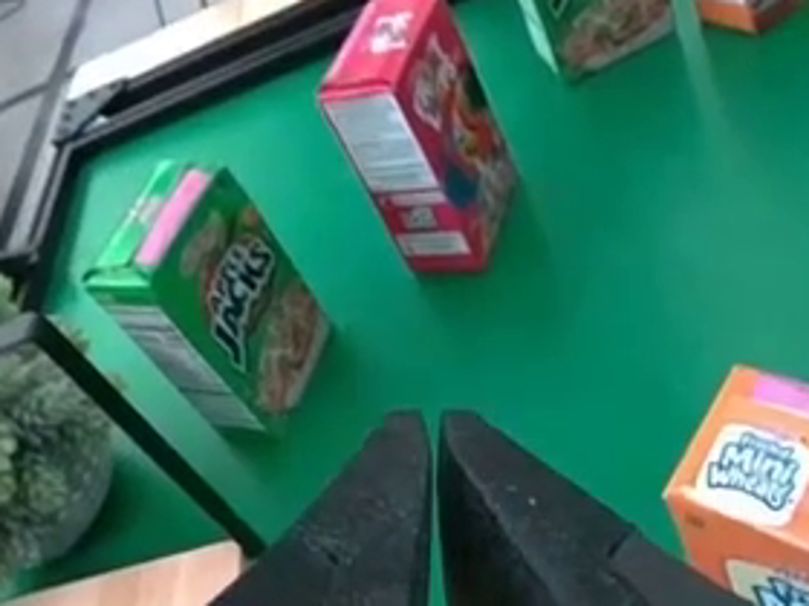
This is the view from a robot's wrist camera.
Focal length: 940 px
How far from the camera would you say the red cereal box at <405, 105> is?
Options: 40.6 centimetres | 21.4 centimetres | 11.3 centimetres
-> 40.6 centimetres
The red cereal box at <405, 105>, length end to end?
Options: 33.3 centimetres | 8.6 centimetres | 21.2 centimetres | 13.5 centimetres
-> 13.5 centimetres
